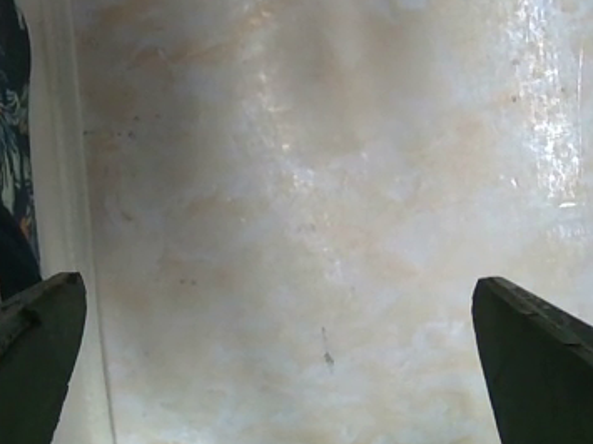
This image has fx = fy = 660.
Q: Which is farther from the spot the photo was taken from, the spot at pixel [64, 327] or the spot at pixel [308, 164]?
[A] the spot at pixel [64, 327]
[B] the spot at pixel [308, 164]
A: [B]
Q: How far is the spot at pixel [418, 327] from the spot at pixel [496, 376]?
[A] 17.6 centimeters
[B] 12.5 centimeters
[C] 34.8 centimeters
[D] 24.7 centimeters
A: [A]
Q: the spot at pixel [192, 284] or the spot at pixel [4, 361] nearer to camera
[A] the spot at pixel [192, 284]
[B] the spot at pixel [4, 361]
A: [B]
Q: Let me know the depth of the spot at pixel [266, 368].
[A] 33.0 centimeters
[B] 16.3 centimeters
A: [A]
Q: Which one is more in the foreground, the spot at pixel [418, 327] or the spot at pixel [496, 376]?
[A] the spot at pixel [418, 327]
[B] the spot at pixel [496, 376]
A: [B]
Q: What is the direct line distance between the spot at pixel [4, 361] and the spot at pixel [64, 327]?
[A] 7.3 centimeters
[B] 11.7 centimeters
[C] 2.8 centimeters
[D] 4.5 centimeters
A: [C]
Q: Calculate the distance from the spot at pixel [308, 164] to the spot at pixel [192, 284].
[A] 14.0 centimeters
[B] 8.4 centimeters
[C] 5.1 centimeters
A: [B]
